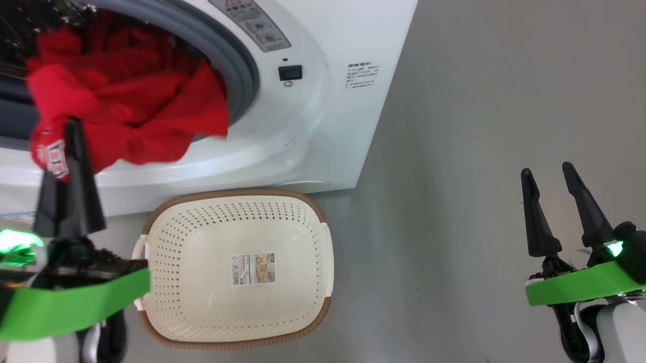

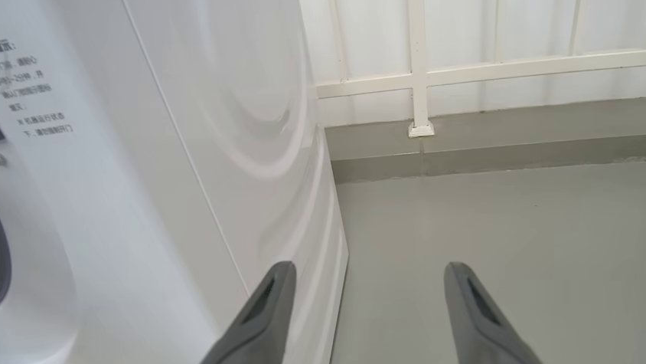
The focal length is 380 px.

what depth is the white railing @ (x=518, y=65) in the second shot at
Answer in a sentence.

It's 36.4 in away.

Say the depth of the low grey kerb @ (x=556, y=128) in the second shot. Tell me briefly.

Roughly 36.7 in from the viewpoint.

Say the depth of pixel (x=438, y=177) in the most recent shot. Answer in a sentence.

I'd estimate 37.9 in.

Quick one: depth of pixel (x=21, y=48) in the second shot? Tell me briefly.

Depth: 7.2 in.

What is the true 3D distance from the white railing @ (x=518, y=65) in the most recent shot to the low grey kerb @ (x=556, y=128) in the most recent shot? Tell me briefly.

~7.6 in

